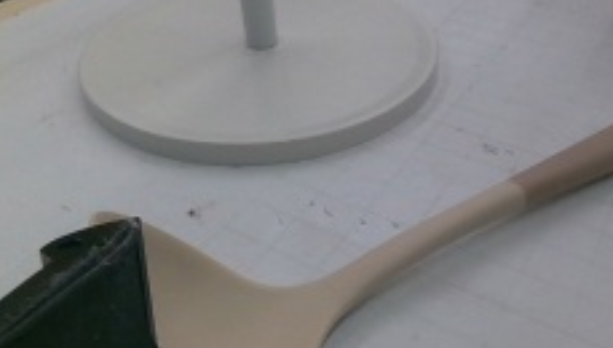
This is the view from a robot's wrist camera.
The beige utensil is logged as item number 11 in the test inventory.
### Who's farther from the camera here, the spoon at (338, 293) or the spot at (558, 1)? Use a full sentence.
Between the spot at (558, 1) and the spoon at (338, 293), the one that lies farther from the camera is the spot at (558, 1).

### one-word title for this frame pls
Utensil

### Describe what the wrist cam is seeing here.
A beige utensil with a darker brown handle end lies on a whitish, scuffed surface, with its handle running off to the right. Behind it is a round, pale disc-shaped base with a thin post rising out of frame. A dark green or black gripper-like piece covers part of the utensil at the lower left.

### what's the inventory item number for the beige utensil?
It's item number 11.

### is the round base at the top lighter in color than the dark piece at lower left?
Yes, the round base is pale and the lower-left piece is very dark.

